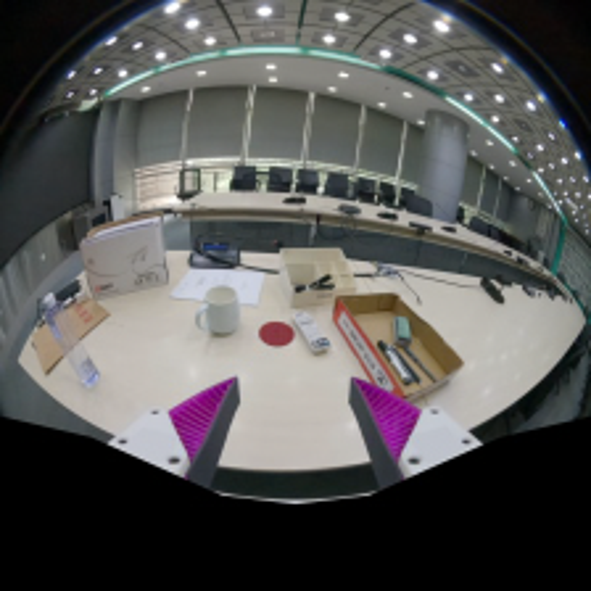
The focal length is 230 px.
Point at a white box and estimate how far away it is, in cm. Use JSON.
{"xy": [296, 265], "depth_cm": 74.6}
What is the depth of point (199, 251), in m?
0.868
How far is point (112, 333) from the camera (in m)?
0.482
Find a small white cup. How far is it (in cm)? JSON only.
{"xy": [220, 310], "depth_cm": 50.8}
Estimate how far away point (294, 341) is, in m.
0.572
